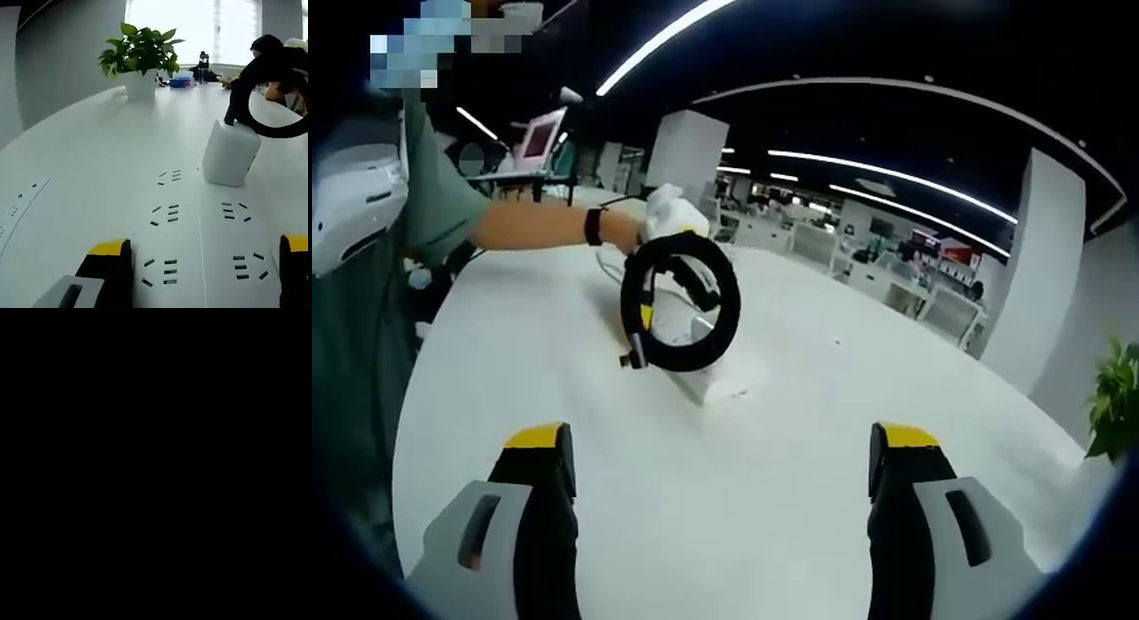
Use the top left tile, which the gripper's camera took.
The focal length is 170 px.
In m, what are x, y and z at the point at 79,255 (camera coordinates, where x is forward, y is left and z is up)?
(0.122, 0.074, -0.086)

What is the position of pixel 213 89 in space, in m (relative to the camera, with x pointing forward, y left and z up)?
(0.793, -0.288, 0.335)

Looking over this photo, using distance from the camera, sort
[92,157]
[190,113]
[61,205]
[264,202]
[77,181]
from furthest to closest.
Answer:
[190,113]
[92,157]
[77,181]
[61,205]
[264,202]

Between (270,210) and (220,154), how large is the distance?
8.3 centimetres

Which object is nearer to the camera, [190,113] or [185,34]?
[190,113]

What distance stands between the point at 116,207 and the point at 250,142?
14.3 cm

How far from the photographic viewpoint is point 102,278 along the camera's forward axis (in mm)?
65

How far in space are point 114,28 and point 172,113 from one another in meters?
2.10

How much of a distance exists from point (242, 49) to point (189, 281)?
7.822 feet

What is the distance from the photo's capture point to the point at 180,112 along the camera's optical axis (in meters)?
0.45

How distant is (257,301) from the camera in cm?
4.6

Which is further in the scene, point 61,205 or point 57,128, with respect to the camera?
point 57,128

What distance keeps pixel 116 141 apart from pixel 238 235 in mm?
275

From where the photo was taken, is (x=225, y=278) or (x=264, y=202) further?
(x=264, y=202)

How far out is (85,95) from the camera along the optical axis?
220.4cm

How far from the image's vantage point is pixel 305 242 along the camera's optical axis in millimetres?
58

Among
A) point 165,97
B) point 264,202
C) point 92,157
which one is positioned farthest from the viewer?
point 165,97

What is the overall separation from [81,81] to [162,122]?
7.394 ft

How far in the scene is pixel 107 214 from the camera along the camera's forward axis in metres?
0.16

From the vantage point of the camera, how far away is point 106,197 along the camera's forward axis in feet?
0.61

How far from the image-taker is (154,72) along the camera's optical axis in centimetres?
66.7

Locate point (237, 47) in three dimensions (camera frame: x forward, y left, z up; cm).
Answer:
(167.2, -95.3, 140.0)

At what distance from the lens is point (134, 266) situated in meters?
0.09
